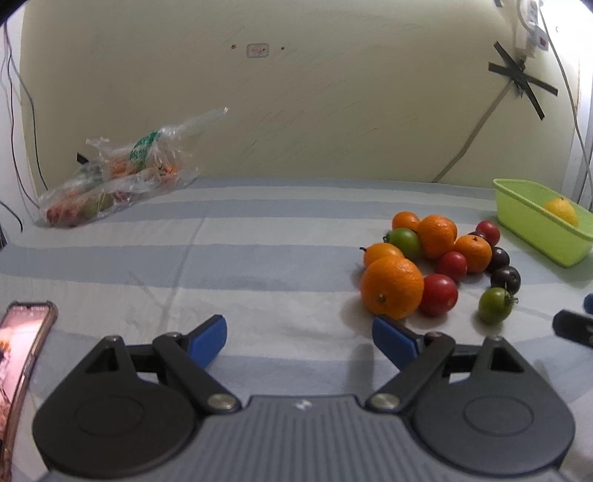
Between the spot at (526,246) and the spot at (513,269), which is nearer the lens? The spot at (513,269).
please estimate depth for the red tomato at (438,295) About 6.6 inches.
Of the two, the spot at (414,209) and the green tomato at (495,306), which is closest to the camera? The green tomato at (495,306).
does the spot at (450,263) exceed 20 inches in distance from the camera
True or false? False.
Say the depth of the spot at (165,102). About 14.4 inches.
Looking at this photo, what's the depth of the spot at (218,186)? About 15.8 inches.
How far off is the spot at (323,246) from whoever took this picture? About 9.8 inches.
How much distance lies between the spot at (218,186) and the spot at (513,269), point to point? About 15.5 inches.
